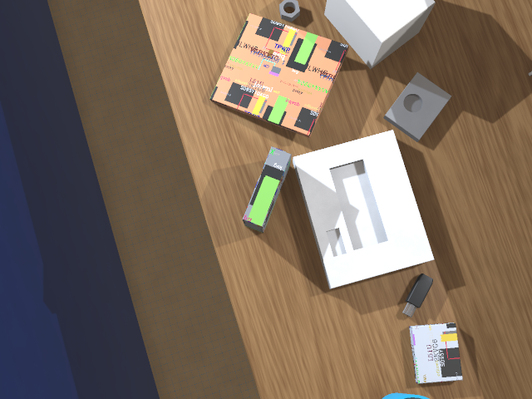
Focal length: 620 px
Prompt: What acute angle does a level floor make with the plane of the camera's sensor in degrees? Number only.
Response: 9

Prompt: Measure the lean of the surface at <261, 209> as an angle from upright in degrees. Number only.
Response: 90

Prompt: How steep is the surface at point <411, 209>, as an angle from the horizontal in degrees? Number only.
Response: 0

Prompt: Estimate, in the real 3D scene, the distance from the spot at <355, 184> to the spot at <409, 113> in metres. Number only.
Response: 0.12

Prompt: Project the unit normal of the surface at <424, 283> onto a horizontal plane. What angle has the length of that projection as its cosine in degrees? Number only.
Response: 89

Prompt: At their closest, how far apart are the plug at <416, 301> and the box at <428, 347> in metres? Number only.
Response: 0.01

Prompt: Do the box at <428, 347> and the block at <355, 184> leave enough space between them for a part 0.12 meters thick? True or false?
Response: false

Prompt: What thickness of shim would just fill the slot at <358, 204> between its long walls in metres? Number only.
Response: 0.05

